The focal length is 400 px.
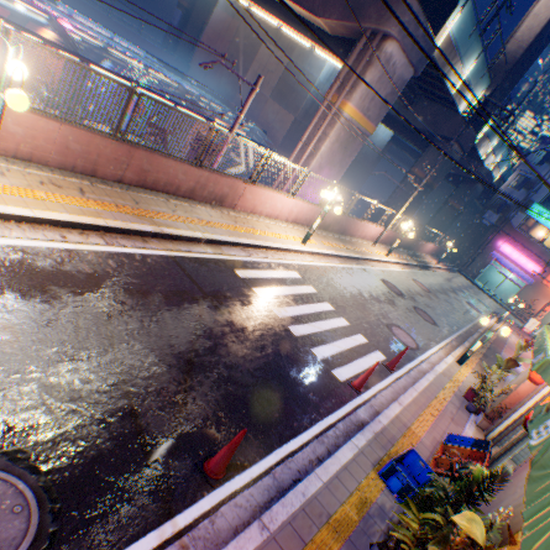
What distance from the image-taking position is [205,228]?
11.3 metres

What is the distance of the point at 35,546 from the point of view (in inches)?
134

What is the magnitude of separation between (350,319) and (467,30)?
17740mm

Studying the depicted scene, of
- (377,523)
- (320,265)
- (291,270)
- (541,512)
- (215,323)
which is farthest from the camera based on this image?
(320,265)

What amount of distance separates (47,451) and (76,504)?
67 centimetres

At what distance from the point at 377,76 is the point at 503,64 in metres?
15.1

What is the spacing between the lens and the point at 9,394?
4.49m

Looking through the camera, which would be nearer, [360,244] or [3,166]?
[3,166]

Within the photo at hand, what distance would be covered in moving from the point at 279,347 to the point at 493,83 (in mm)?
27130

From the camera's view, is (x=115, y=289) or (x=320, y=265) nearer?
(x=115, y=289)

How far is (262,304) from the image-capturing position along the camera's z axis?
387 inches

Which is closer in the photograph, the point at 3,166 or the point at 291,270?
the point at 3,166

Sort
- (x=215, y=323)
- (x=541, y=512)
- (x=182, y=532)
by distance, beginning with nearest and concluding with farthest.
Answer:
(x=541, y=512) < (x=182, y=532) < (x=215, y=323)

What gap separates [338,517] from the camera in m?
5.16

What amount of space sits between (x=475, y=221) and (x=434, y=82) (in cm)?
2566

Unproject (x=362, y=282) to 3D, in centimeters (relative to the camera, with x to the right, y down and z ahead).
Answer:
(380, 40, 1686)

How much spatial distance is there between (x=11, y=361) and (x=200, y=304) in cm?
379

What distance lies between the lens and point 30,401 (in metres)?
4.55

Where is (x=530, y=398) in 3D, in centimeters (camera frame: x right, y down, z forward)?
(660, 320, 956)

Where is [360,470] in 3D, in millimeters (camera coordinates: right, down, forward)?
(1430, 3282, 6245)

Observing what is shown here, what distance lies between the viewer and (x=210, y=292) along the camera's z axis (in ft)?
29.2

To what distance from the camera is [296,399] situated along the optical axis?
7.29 metres

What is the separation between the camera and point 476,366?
15.4 meters
